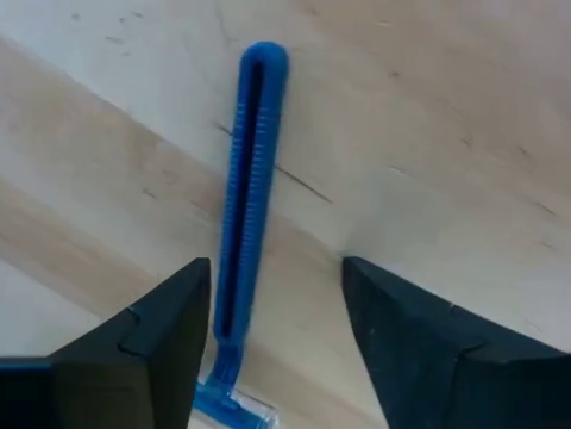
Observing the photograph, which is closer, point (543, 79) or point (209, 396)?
point (543, 79)

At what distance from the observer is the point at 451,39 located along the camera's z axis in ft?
0.245

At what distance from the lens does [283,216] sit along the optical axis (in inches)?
3.78

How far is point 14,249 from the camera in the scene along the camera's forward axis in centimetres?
11.4

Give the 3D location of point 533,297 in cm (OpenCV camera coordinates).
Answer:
(5.8, 2.0, 9.6)

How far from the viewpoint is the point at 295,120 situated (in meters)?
0.085

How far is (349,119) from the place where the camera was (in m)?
0.083

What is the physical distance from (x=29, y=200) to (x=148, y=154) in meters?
0.043

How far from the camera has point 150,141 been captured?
9.3 cm

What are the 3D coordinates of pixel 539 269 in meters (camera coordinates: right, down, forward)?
(0.058, 0.013, 0.093)

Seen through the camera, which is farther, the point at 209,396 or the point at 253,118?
the point at 209,396

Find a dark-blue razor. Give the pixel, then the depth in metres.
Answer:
[243, 179], 0.093 metres

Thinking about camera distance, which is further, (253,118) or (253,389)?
(253,389)

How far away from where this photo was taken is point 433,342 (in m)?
0.068

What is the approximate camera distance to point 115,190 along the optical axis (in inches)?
3.95

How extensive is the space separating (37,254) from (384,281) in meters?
0.102

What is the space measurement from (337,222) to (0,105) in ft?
0.300
